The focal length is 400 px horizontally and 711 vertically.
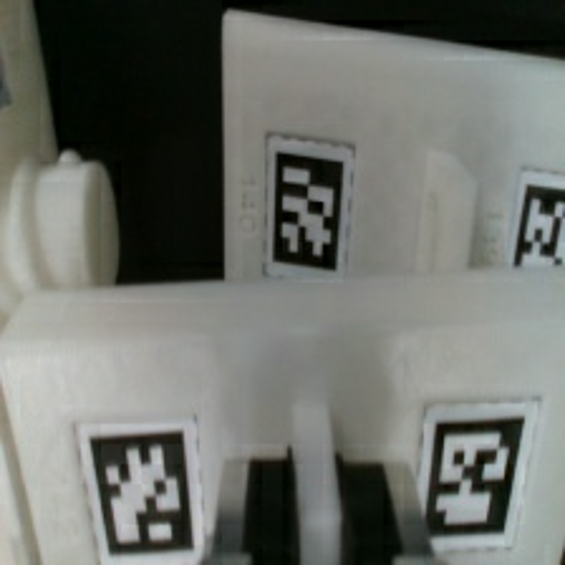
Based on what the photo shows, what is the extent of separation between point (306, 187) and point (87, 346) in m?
0.07

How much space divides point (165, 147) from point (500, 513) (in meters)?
0.11

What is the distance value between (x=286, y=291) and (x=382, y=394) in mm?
21

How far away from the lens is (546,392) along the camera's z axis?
0.08m

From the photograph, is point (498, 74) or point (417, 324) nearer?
point (417, 324)

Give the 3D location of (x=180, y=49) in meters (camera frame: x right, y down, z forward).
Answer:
(-0.032, -0.039, 0.121)

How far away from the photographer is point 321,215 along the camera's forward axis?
12.0cm

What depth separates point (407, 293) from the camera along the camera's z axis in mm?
77

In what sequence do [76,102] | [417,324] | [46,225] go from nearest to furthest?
[417,324] → [46,225] → [76,102]

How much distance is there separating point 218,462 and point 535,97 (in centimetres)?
10.2

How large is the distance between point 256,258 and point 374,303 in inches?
2.17

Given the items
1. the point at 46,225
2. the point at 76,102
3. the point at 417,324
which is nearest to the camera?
the point at 417,324

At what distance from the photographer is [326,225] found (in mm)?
121

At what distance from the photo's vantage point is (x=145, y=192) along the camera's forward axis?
131 millimetres

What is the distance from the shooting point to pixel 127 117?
0.12 m

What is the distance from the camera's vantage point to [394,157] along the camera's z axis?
0.12 meters

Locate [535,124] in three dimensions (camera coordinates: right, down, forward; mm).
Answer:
(71, -24, 113)

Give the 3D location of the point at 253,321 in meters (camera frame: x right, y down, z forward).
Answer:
(-0.006, 0.004, 0.072)

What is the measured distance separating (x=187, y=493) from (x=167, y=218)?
0.221 feet

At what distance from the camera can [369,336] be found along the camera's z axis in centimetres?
7.2

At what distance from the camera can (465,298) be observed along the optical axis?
76mm

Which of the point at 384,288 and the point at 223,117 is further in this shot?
the point at 223,117
